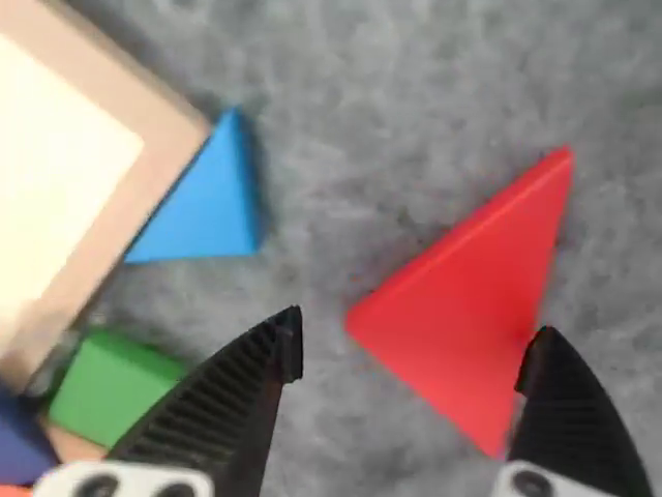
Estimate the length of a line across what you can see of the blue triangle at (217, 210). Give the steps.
True size ≈ 2.3 cm
Opposite edges: (177, 183), (259, 239)
Size in the image = √((259 − 177)² + (239 − 183)²) = 99 px
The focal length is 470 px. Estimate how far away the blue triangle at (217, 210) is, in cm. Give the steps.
Distance from the camera = focal length × true size / size in the image = 470 × 2.3 / 99 = 10.9 cm
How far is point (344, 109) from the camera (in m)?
0.106
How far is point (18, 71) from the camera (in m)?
0.099
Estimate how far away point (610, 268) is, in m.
0.122
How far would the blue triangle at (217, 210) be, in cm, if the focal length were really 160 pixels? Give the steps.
Distance from the camera = focal length × true size / size in the image = 160 × 2.3 / 99 = 3.7 cm
